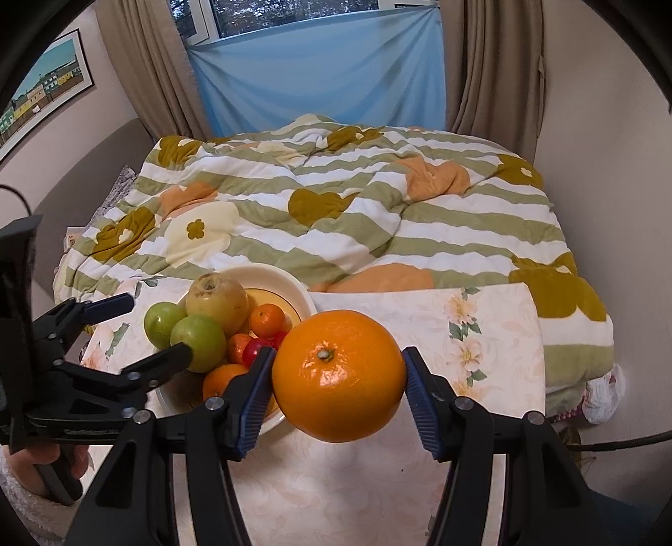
> Please tell me the depth of the bowl near (295, 290) as seen from the camera. Report lengths in mm. Digits only.
270
> Say how far point (243, 360) is from point (392, 71). Report lengths in mm. Digits only.
1361
> Of point (282, 231) and point (243, 360), which sits deeper in the scene?
point (282, 231)
> Am I right that point (141, 392) is closer to the camera than point (512, 195), or not? (yes/no)
yes
> Give me the depth of point (392, 71). Report lengths in mm. Digits only.
972
